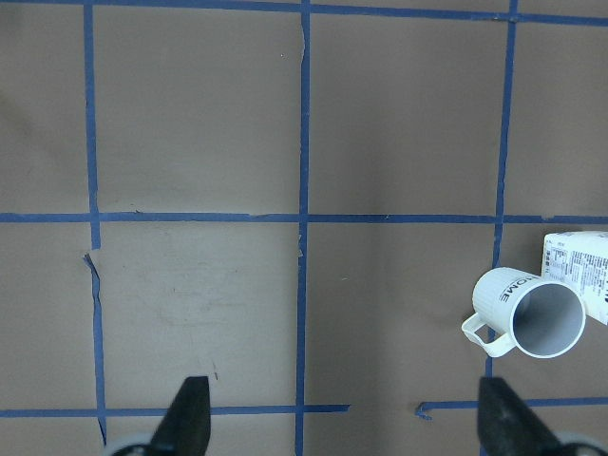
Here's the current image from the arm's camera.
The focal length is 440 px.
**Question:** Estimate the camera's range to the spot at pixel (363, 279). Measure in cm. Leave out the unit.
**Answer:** 53.9

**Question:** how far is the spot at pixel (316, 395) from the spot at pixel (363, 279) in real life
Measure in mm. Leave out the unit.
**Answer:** 157

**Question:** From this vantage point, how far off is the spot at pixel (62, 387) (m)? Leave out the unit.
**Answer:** 0.527

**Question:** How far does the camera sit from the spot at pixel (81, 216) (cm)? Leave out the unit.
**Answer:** 50.8

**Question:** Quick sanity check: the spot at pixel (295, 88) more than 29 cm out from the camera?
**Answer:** Yes

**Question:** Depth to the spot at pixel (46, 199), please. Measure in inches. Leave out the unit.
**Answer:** 19.8

